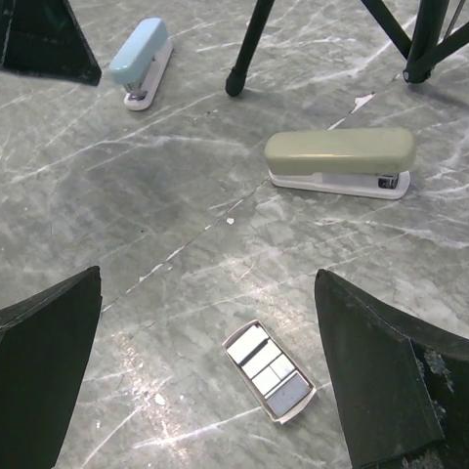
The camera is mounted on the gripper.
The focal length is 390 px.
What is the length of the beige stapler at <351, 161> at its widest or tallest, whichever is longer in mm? 100 mm
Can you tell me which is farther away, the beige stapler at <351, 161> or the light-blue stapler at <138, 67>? The light-blue stapler
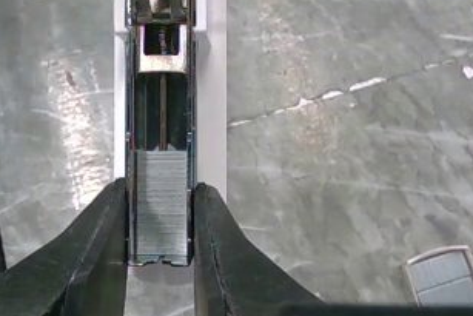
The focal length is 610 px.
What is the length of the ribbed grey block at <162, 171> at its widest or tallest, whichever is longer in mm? 25 mm
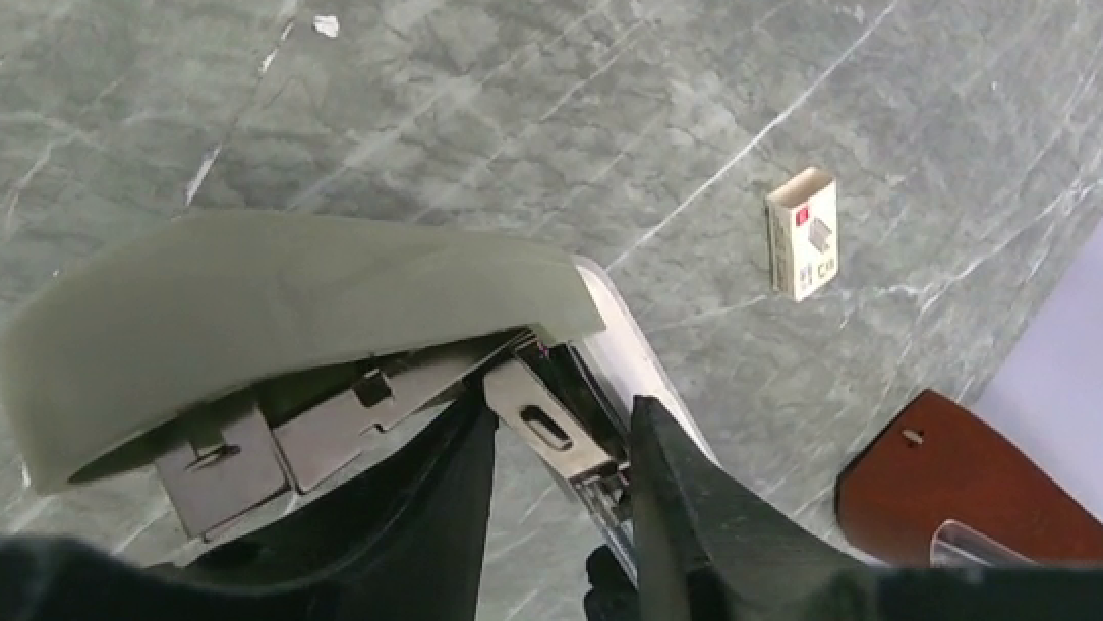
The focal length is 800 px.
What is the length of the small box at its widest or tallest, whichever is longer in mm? 58 mm
